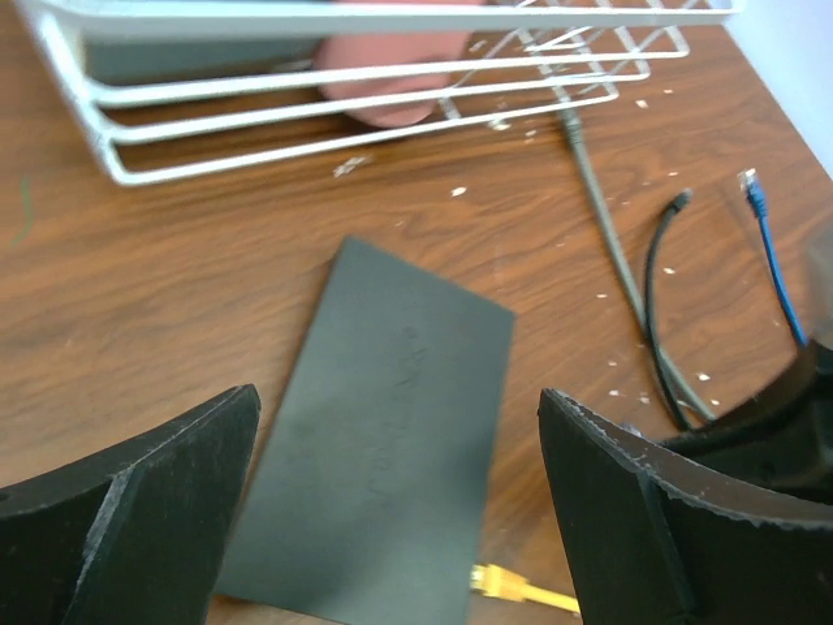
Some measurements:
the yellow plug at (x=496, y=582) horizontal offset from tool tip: 0.04 m to the right.
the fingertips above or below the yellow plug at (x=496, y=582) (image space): Above.
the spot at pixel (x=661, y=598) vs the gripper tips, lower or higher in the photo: Lower.
